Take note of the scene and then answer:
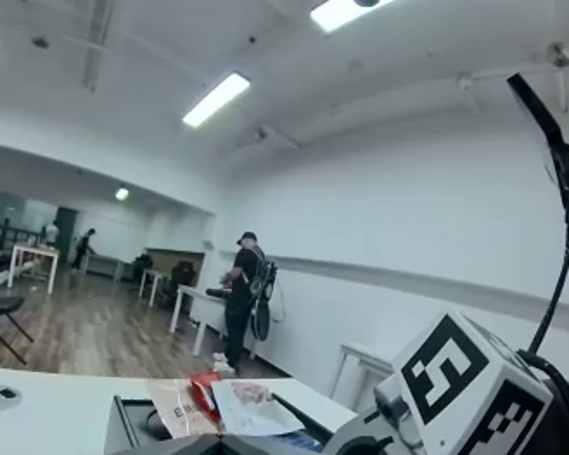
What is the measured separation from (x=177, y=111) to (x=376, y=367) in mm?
4183

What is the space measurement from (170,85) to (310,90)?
1.833 metres

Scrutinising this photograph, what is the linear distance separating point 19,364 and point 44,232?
14.604 feet

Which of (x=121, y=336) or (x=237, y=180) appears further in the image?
(x=237, y=180)

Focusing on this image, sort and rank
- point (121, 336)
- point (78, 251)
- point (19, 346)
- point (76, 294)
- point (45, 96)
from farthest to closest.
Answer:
point (78, 251) > point (76, 294) > point (45, 96) > point (121, 336) > point (19, 346)

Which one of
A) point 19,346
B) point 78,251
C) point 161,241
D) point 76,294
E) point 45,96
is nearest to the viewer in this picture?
point 19,346

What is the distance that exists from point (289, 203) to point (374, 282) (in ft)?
5.203

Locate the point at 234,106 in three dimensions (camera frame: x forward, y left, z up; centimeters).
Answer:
(356.0, 60.7, 165.8)

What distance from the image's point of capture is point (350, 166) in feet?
10.406

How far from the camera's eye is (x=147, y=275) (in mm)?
5198

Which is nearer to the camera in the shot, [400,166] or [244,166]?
[400,166]

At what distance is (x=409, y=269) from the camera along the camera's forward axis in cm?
235.0

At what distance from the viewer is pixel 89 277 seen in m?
4.550

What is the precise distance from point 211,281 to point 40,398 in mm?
4291

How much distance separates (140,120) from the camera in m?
3.842

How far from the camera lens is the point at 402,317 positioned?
2.255 m

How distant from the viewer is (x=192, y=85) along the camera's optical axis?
331.4 centimetres

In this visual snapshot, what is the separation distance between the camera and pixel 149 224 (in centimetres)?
555.6

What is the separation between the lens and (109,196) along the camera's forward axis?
501.7cm

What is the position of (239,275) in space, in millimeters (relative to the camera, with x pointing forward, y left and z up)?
(2817, 481, -518)

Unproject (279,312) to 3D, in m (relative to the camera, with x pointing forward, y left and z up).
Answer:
(3.194, 0.040, -1.046)

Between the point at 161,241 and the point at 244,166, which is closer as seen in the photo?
the point at 244,166

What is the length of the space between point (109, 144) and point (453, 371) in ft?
14.868
